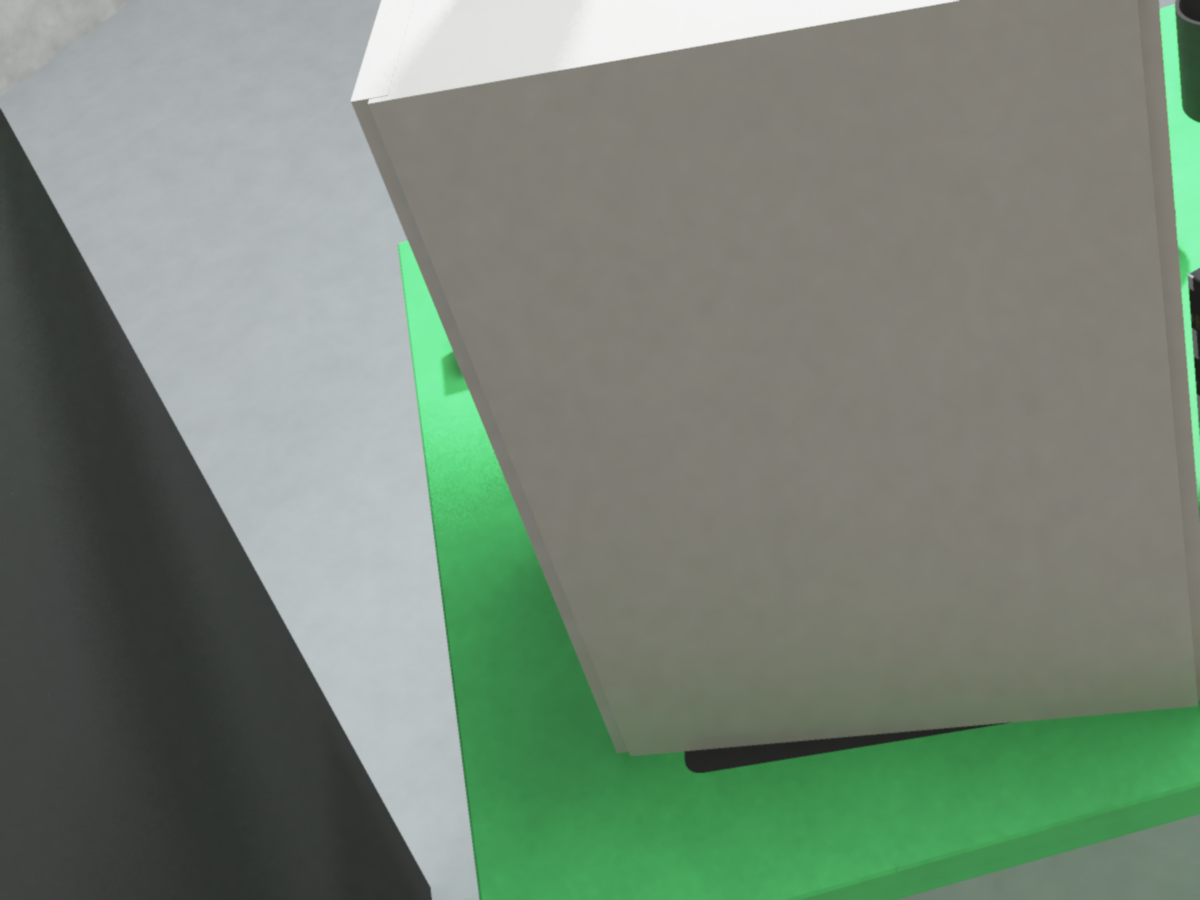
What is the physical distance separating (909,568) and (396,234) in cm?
227.4

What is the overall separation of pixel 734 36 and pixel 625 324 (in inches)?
6.84

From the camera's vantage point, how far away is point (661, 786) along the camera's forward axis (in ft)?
3.97

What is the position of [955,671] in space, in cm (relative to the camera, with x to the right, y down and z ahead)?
(20.6, 12.8, 115.1)

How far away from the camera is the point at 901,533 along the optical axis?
1.07 meters

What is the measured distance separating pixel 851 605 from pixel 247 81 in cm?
287.4

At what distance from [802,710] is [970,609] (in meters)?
0.13

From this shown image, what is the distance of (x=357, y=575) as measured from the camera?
2.71 m

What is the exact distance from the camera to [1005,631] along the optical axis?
1.12m

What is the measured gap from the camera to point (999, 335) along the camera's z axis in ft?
3.19

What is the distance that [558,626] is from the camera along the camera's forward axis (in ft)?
4.36

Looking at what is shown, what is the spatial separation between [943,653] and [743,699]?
12.4 cm

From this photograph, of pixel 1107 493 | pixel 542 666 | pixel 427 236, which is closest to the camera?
pixel 427 236

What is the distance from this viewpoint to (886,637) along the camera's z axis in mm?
1135

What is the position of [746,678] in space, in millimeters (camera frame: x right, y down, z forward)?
(86, 135, 1172)

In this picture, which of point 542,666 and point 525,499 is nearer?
point 525,499

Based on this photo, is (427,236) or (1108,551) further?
(1108,551)

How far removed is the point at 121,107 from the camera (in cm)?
381.6

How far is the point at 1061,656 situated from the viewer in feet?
3.72

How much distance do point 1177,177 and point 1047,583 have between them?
52.6 cm

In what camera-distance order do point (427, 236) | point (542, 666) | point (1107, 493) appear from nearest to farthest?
point (427, 236) < point (1107, 493) < point (542, 666)

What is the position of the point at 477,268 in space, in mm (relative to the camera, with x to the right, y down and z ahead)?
(-60, -89, 970)
